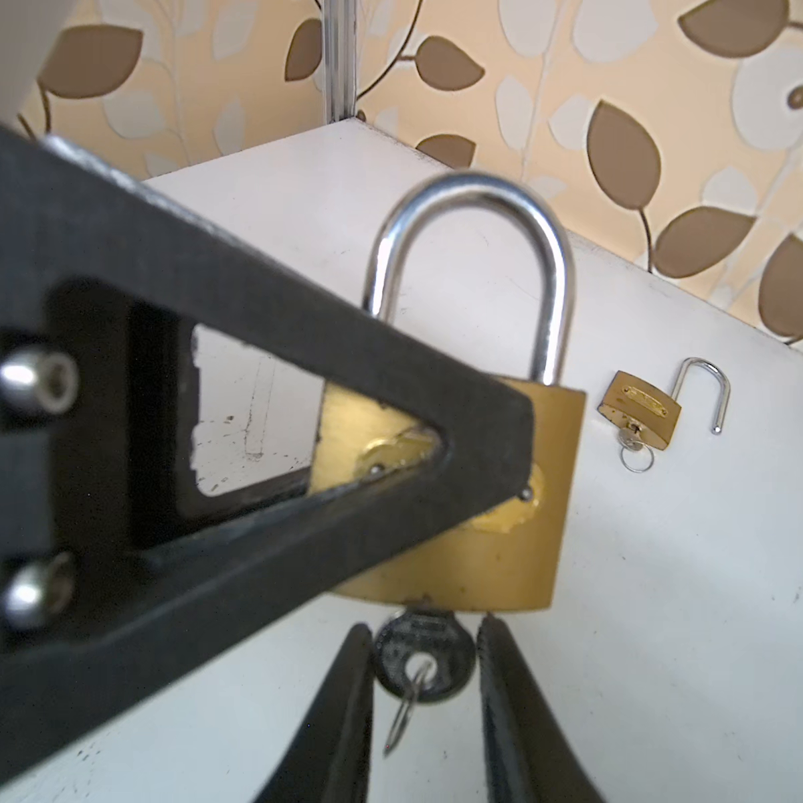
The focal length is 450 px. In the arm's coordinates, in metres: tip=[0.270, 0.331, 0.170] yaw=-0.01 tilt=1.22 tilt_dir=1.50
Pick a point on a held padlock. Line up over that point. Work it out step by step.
Held padlock: at (527, 530)
Where the gripper would land: (422, 646)
Gap right in the picture ~ 0.014 m
Gap up in the picture ~ 0.009 m
Picture right, in the arm's axes = (cos(yaw), sin(yaw)) = (cos(-0.01), sin(-0.01)) = (1.000, -0.010)
Picture up, in the arm's axes = (-sin(yaw), cos(yaw)) = (0.010, 1.000)
Move = gap right * picture right + gap up * picture up = 0.014 * (1.000, -0.010) + 0.009 * (0.010, 1.000) = (0.014, 0.009) m
Goal = tip + move = (0.270, 0.331) + (0.014, 0.009) = (0.284, 0.340) m
Distance to move = sqrt(0.014**2 + 0.009**2) = 0.017 m
Lined up already (within 0.02 m)? 0.017 < 0.02, so yes
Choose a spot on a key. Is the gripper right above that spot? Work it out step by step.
Key: at (423, 658)
Where the gripper would land: (422, 646)
Gap right in the picture ~ -0.001 m
Gap up in the picture ~ -0.004 m
Picture right, in the arm's axes = (cos(yaw), sin(yaw)) = (cos(-0.01), sin(-0.01)) = (1.000, -0.010)
Picture up, in the arm's axes = (-sin(yaw), cos(yaw)) = (0.010, 1.000)
Move = gap right * picture right + gap up * picture up = -0.001 * (1.000, -0.010) + (-0.004) * (0.010, 1.000) = (-0.001, -0.004) m
Goal = tip + move = (0.270, 0.331) + (-0.001, -0.004) = (0.269, 0.327) m
Distance to move = sqrt((-0.001)**2 + (-0.004)**2) = 0.004 m
Lined up (within 0.02 m)? 0.004 < 0.02, so yes
